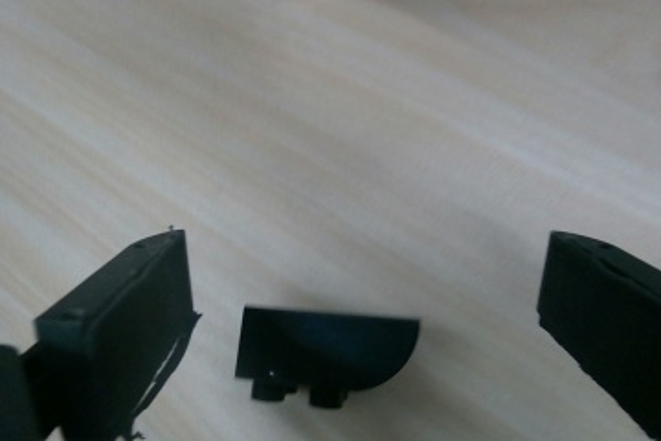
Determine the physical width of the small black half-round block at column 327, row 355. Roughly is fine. 3 cm
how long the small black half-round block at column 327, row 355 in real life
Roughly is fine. 4 cm
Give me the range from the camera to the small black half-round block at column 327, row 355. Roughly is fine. 10 cm
